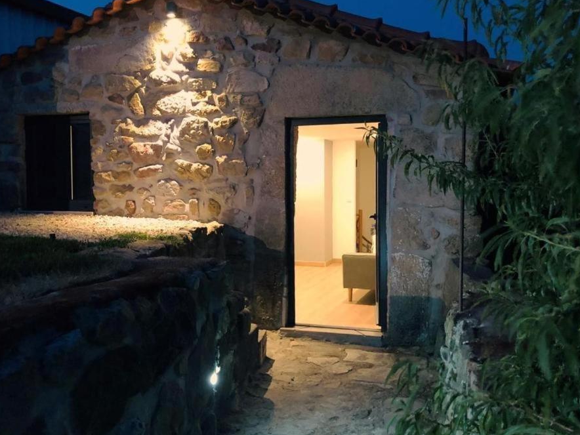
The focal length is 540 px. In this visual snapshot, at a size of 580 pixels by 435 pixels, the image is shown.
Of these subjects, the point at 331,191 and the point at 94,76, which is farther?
the point at 331,191

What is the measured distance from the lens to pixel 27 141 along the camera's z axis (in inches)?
215

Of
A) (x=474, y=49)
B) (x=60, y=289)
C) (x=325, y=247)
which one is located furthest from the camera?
(x=325, y=247)

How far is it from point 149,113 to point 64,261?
2860 mm

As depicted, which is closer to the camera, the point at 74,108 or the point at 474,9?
the point at 474,9

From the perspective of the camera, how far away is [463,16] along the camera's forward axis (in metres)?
1.90

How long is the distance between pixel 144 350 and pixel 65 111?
3.94 metres

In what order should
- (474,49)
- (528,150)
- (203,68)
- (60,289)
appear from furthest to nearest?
1. (203,68)
2. (474,49)
3. (60,289)
4. (528,150)

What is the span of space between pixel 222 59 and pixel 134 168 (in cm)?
133

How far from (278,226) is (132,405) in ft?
9.90

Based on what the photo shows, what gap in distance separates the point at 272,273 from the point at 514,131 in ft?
12.6

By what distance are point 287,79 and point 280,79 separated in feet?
0.20

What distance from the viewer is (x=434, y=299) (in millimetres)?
4455

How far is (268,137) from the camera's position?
480 cm

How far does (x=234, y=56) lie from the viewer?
4.80 meters

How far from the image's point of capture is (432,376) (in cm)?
390

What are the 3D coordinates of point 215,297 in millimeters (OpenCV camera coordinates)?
(-408, 438, 2953)

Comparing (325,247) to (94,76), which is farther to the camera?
(325,247)

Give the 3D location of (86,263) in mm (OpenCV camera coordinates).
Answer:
(-942, 213, 2485)

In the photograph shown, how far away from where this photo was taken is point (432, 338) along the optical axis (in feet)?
14.7

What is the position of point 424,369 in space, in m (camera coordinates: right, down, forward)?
(1.00, 1.13, 4.07)

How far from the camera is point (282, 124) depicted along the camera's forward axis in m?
4.75

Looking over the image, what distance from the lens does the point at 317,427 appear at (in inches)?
128
